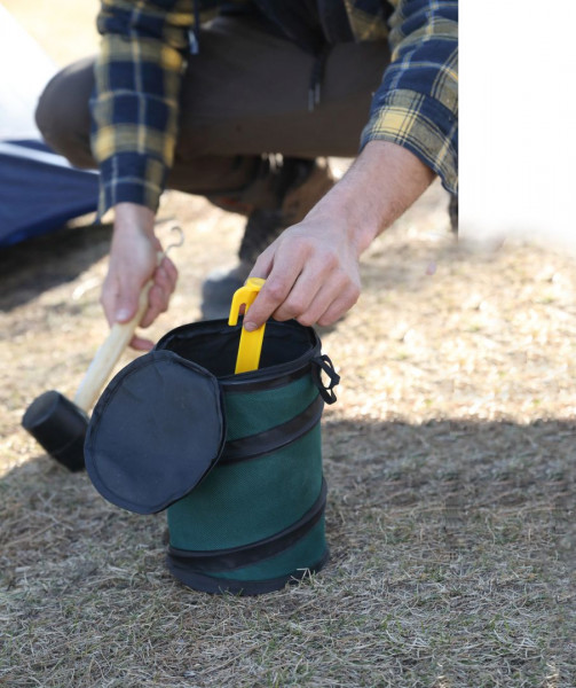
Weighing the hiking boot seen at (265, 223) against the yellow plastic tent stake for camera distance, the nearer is the yellow plastic tent stake.
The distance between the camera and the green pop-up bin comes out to 1.2 meters.
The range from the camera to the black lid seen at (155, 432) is 1.2 meters.
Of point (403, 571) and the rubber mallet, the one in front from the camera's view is point (403, 571).
